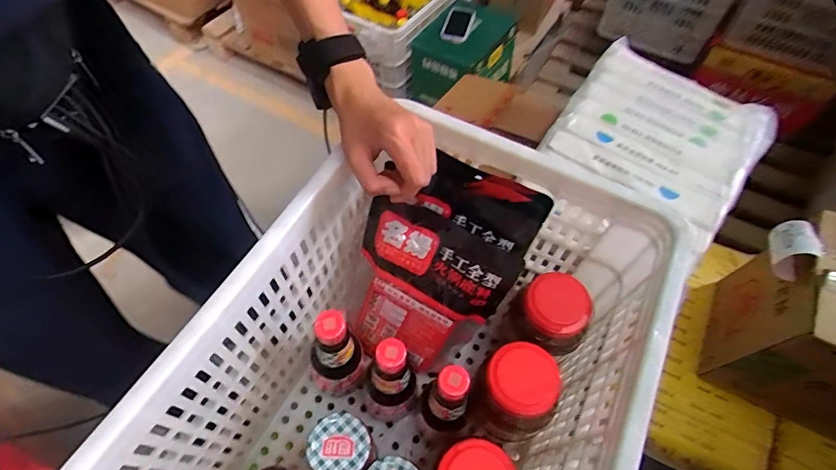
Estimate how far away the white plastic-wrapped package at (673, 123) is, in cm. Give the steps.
Opposite edges: (577, 89), (748, 175)
Actual size: about 29.5 cm
Apparent size = sqrt((748 - 577)^2 + (175 - 89)^2) = 191 px
Focal length: about 440 px
Distance from the camera = focal length * actual size / apparent size = 440 * 29.5 / 191 = 68.0 cm
